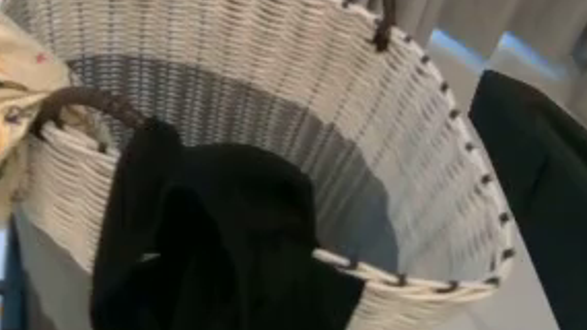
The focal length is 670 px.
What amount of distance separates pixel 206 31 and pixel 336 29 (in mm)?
156

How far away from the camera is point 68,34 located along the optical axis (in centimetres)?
75.7

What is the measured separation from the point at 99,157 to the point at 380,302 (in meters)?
0.211

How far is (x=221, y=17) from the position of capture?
0.775m

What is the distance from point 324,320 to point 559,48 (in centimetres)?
133.7

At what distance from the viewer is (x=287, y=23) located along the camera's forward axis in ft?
2.495

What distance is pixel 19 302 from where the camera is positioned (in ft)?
2.809

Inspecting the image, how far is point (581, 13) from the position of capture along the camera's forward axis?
5.076ft

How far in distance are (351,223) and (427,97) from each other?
0.195 meters

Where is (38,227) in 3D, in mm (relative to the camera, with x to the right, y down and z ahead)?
(-220, 56, 553)

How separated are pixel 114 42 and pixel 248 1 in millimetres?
176

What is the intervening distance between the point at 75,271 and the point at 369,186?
1.205 ft

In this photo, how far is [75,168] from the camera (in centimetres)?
46.1

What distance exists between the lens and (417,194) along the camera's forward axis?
0.719m

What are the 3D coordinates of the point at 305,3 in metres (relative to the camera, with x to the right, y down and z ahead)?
(0.013, -0.178, 0.736)

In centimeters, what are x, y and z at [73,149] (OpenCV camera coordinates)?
(-15.3, -1.0, 44.7)

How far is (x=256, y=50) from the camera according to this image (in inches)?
31.13

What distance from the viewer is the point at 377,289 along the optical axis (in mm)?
456
